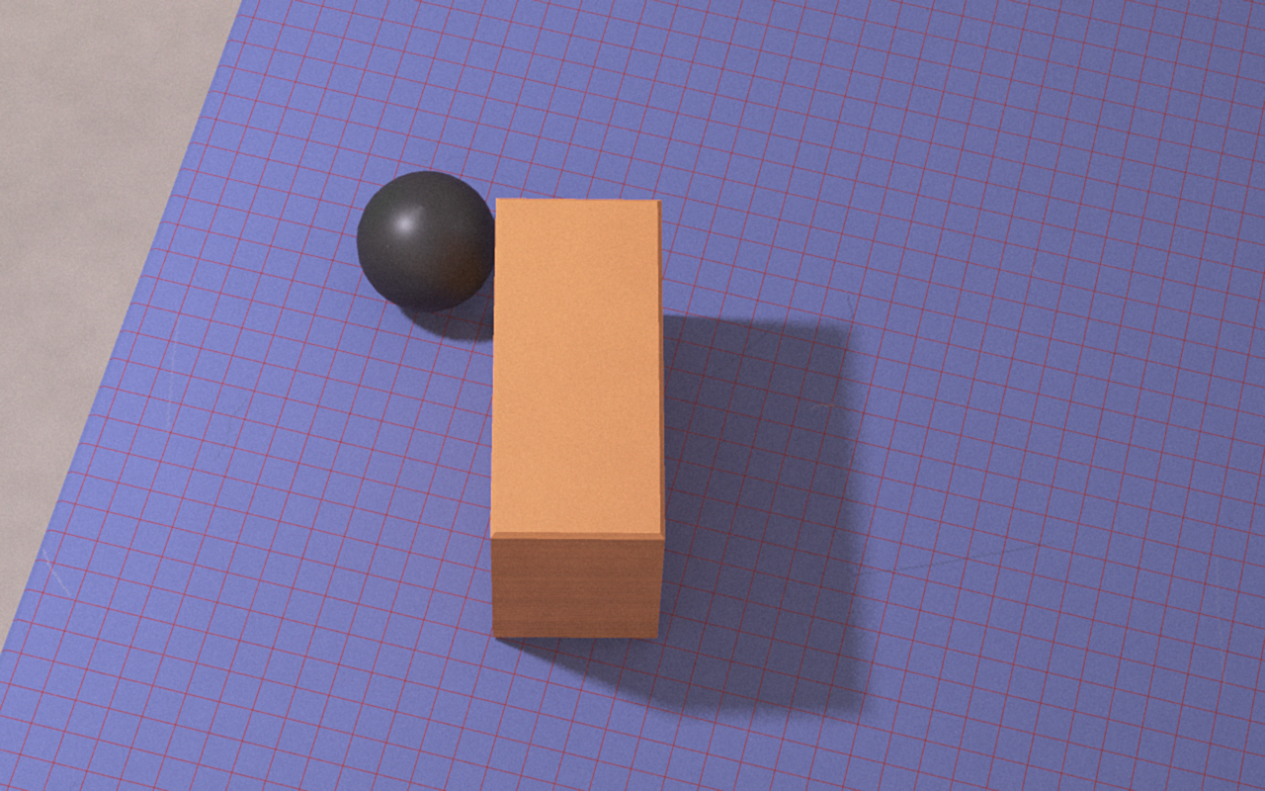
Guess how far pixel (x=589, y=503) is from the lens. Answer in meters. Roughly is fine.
0.99m

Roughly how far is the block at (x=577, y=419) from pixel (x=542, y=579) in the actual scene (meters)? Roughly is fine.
0.05m

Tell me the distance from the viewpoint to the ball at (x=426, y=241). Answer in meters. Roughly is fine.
1.07m

